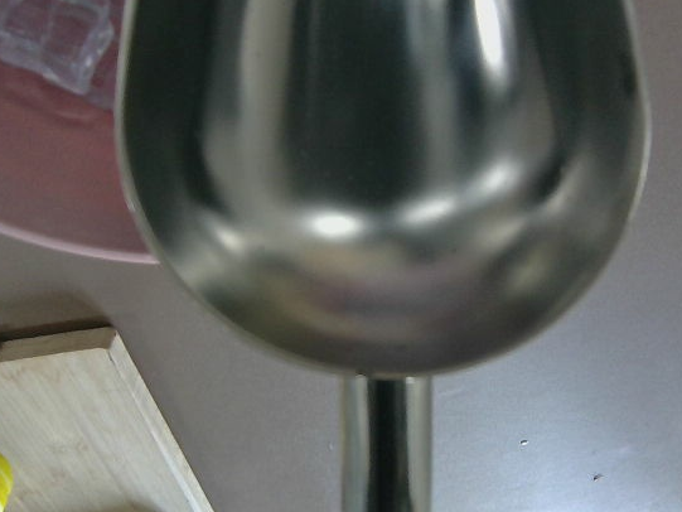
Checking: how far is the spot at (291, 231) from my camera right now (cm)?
~12.0 cm

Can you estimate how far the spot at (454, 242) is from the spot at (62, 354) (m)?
~0.236 m

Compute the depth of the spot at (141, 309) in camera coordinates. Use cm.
~29.3 cm

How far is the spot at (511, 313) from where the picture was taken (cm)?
~11.5 cm

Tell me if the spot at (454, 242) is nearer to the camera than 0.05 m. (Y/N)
N

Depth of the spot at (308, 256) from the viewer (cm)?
~11.8 cm

